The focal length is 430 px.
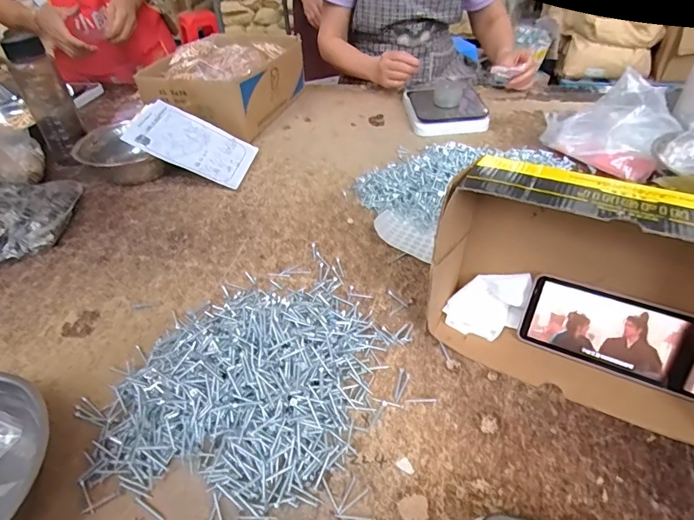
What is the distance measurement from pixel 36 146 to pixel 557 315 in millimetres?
1007

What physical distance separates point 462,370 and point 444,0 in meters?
1.012

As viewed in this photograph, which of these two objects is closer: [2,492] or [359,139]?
[2,492]

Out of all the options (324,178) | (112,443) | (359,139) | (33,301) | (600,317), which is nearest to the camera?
(112,443)

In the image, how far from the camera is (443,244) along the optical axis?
17.47 inches

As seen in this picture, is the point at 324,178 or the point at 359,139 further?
the point at 359,139

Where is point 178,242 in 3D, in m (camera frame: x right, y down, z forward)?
(-0.261, -0.028, 0.651)

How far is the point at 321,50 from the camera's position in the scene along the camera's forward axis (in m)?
1.194

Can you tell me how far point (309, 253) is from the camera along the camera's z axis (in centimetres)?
62.8

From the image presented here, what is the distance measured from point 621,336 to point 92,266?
67.1 cm

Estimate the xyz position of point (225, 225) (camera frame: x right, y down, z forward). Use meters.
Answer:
(-0.197, -0.057, 0.684)

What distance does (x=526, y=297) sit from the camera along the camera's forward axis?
0.490 metres

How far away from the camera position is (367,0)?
1092mm

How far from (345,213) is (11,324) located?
0.489 meters

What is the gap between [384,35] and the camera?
3.751ft

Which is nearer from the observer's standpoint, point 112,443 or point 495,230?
point 112,443

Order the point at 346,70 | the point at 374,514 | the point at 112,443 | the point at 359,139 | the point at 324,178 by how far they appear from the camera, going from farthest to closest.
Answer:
the point at 346,70, the point at 359,139, the point at 324,178, the point at 112,443, the point at 374,514

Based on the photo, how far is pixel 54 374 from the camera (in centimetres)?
47.1

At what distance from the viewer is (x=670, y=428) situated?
42.1cm

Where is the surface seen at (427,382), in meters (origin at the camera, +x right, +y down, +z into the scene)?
(0.083, 0.129, 0.464)

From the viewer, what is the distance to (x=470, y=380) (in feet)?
1.527

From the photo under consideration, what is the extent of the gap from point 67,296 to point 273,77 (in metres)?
0.611

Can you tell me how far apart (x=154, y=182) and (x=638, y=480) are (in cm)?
81.1
